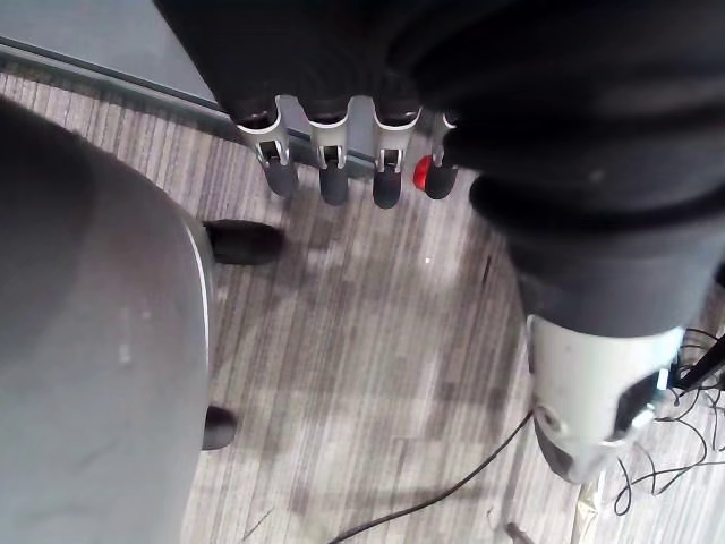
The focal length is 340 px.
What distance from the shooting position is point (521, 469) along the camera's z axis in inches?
28.39

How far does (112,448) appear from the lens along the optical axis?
14.1 cm

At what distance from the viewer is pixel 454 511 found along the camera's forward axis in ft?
2.243

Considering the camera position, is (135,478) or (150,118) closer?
(135,478)

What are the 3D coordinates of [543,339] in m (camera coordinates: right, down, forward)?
(0.043, 0.014, 0.087)

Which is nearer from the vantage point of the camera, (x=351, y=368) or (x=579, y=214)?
(x=579, y=214)

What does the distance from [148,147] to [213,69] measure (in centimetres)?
49.1

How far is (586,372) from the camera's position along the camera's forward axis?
8.4 centimetres

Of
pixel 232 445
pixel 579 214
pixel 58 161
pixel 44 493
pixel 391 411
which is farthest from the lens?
pixel 391 411

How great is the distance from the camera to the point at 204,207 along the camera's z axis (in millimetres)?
503

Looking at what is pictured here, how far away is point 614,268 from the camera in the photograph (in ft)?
0.210

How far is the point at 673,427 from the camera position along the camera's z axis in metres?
0.842

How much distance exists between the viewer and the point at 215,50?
0.076 metres

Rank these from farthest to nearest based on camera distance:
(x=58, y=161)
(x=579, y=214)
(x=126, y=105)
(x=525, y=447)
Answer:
(x=525, y=447)
(x=126, y=105)
(x=58, y=161)
(x=579, y=214)

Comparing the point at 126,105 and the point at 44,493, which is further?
the point at 126,105

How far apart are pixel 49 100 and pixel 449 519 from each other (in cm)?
92.8

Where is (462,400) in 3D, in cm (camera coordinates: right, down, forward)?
(17.3, 22.8, 66.4)

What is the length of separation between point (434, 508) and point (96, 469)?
68.7 cm

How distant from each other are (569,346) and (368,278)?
0.515 m

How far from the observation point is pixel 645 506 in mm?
842

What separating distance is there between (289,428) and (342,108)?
56.8cm

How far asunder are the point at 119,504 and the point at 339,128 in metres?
0.185

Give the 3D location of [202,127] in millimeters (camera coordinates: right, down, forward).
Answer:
(-241, -219, 488)
